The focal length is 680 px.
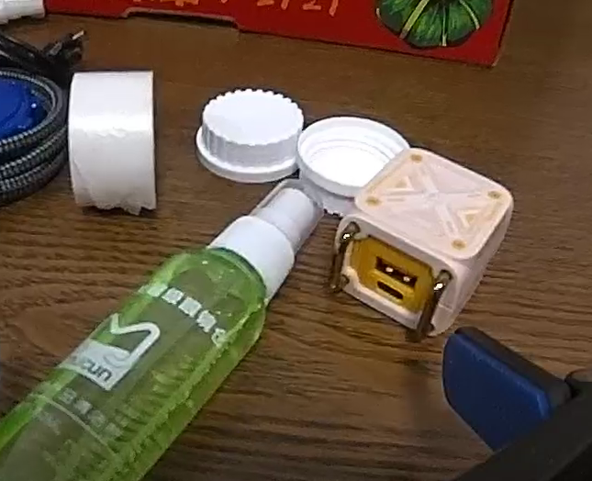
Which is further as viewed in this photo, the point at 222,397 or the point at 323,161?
the point at 323,161

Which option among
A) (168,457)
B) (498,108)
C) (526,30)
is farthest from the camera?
(526,30)

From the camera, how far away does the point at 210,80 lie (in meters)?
0.30

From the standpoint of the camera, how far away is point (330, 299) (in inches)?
8.25

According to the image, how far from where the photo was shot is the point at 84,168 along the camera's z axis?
0.20m

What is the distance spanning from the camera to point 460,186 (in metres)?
0.20

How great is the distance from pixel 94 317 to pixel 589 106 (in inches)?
10.07

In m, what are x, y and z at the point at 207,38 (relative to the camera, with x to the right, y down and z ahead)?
(-0.043, -0.100, 0.326)

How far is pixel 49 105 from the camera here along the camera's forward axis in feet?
0.82

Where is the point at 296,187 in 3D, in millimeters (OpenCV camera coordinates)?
(0, -18, 230)

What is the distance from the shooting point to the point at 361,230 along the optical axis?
0.635 ft

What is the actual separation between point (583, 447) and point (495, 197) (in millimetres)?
133

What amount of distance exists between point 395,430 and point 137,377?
0.07 metres

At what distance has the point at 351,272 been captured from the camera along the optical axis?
20.7cm

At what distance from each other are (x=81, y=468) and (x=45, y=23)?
10.57 inches

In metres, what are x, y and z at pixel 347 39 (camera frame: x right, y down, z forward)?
(0.027, -0.099, 0.329)

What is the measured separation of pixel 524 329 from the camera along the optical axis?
20.7cm

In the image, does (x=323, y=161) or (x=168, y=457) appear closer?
(x=168, y=457)

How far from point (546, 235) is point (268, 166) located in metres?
0.11

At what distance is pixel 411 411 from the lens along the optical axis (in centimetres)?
18.3

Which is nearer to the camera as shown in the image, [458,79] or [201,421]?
[201,421]

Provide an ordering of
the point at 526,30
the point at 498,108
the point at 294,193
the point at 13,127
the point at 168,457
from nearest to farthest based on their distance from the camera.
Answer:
1. the point at 168,457
2. the point at 294,193
3. the point at 13,127
4. the point at 498,108
5. the point at 526,30

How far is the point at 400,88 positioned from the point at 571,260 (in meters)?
0.12
